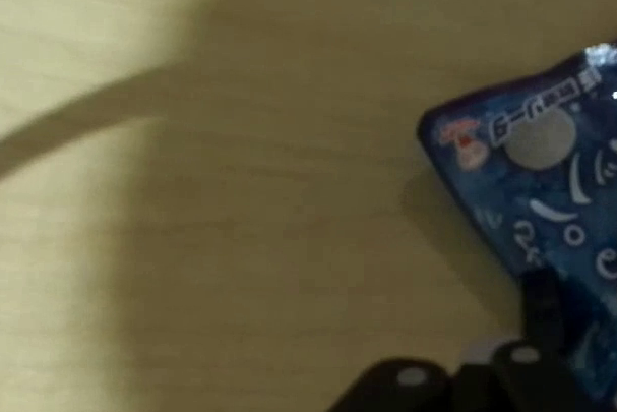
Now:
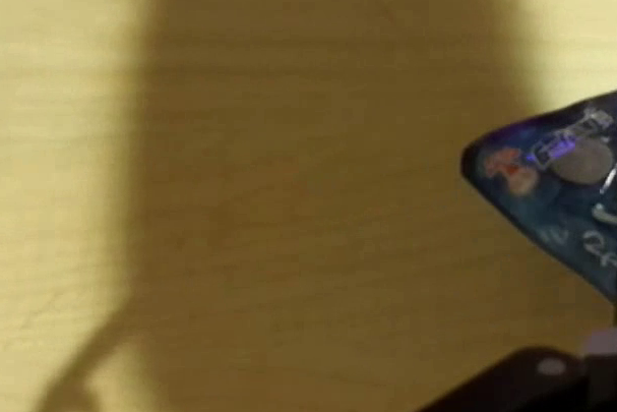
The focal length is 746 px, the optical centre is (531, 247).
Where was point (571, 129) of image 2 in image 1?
moved
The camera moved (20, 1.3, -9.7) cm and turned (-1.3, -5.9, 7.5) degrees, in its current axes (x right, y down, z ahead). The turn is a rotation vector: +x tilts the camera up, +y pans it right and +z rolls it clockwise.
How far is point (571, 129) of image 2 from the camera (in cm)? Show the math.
Match in image 1: it moved, so can't triangulate
Depth by eye ≈ 16.8 cm
